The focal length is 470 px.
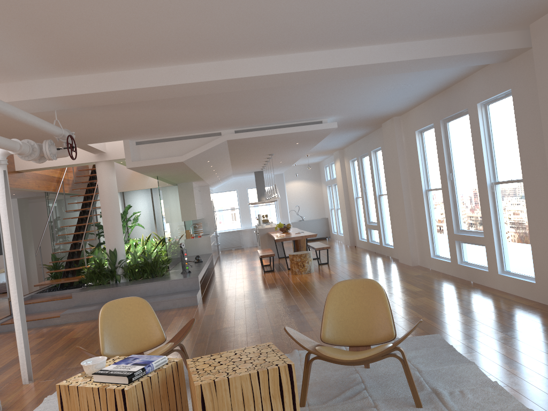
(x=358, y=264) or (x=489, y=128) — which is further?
(x=358, y=264)

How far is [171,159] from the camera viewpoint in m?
7.50

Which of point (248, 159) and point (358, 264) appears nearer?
point (358, 264)

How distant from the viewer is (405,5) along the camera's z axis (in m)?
3.65

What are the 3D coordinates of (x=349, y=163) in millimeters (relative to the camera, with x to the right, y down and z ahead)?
(2016, -1126, 12722)

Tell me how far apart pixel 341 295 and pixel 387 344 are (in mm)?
665

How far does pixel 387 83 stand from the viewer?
580cm

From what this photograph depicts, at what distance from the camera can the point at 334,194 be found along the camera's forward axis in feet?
50.2

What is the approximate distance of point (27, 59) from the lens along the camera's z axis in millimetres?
3790

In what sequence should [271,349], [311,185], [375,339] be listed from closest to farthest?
[271,349], [375,339], [311,185]

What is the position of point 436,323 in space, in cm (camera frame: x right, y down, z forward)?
(166, 120, 482)

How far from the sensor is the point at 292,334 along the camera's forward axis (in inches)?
129

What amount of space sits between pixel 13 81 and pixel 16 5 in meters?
1.61

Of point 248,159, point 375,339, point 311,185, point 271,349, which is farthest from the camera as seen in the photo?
point 311,185

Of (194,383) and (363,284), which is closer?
(194,383)

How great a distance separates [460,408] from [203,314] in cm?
428

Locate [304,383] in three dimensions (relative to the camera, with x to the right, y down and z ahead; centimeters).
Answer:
(21, 122, 324)

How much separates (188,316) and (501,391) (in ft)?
14.7

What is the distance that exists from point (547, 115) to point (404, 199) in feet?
13.7

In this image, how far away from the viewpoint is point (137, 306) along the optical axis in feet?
14.0

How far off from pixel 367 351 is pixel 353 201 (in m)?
9.87

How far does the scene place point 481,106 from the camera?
19.3ft

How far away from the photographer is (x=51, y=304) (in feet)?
25.7
